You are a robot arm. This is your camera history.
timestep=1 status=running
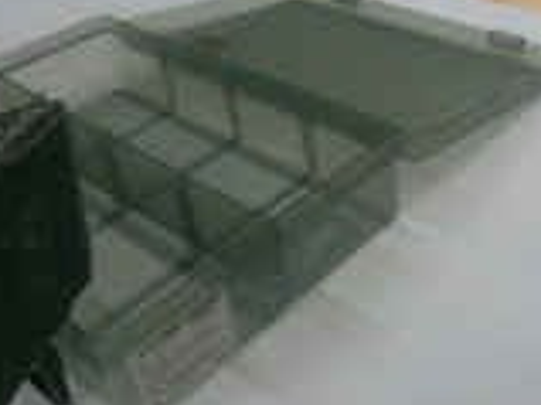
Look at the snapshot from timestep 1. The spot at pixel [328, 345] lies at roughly 0.249 m from the camera.
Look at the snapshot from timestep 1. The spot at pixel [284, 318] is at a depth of 0.261 m.
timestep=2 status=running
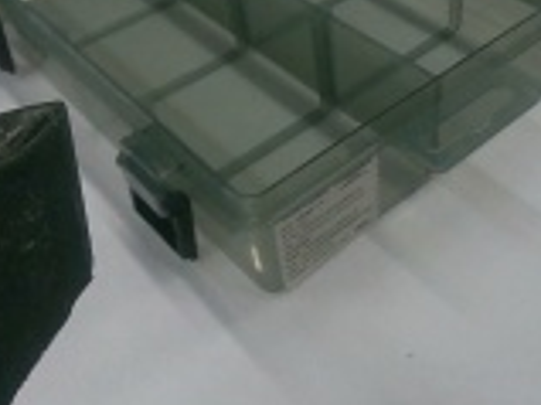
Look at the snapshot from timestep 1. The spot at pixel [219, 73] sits 0.345 m from the camera.
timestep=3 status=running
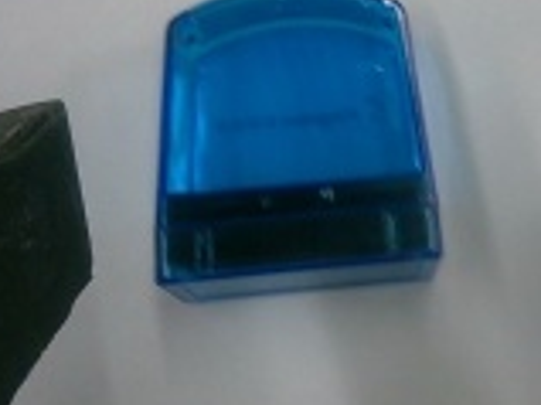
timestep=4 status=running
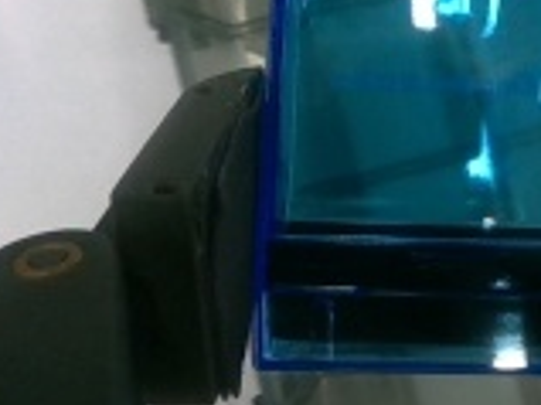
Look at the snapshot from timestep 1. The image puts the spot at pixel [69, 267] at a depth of 0.089 m.
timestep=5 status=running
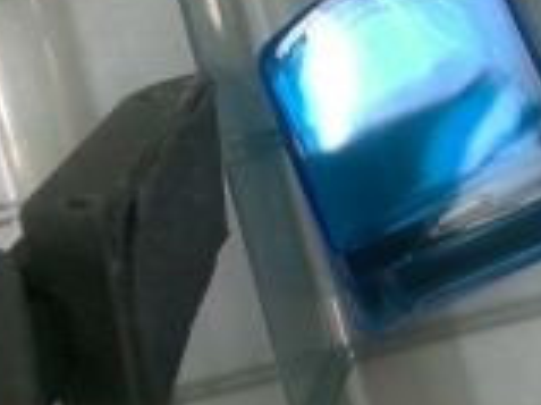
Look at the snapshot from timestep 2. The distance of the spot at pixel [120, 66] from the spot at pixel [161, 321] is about 0.116 m.
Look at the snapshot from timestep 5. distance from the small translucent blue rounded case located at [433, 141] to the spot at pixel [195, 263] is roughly 0.059 m
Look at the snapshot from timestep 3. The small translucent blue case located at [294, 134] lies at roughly 0.141 m from the camera.
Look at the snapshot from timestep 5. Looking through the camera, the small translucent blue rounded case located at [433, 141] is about 0.131 m away.
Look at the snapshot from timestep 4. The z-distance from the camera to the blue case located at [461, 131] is 0.086 m.
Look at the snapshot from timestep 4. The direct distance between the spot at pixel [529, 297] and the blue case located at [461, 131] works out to 0.021 m.
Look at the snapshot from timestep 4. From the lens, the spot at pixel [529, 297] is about 0.083 m away.
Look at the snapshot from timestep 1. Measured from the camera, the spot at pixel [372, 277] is 0.270 m away.
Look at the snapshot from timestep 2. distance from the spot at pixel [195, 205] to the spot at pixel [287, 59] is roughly 0.082 m
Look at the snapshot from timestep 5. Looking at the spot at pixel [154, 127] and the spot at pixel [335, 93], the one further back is the spot at pixel [335, 93].
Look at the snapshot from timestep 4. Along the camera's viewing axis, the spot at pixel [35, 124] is 0.231 m out.
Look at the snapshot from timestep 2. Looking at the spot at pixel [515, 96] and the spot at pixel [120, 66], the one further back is the spot at pixel [120, 66].
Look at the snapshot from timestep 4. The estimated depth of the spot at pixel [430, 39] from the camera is 0.087 m.
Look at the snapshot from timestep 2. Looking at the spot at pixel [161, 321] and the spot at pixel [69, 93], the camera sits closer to the spot at pixel [161, 321].
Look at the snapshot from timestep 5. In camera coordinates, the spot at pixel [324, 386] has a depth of 0.164 m.
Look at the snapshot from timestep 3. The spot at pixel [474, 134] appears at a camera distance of 0.150 m.
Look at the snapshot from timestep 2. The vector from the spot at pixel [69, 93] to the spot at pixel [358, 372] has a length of 0.136 m.
